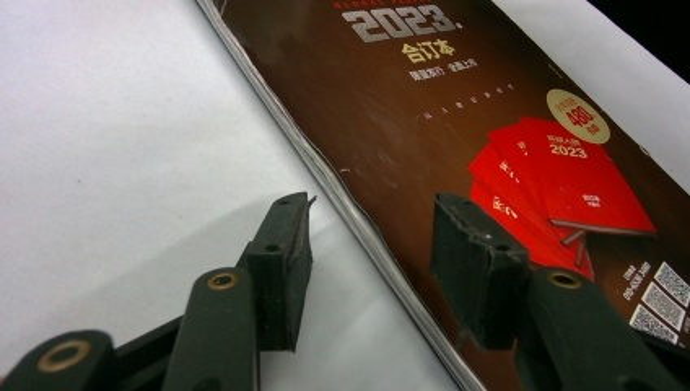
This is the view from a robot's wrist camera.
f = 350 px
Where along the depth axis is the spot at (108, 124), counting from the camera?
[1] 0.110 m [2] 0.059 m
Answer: 1
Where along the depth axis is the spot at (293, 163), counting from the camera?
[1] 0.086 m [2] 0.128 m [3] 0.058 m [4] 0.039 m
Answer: 2
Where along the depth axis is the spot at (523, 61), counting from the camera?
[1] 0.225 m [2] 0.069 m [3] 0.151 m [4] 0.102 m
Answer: 1
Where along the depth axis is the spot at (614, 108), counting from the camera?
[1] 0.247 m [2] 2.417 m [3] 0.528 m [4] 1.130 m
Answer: 1
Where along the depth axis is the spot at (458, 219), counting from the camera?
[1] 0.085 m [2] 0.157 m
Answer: 1
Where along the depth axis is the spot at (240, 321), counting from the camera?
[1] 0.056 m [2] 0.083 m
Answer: 1
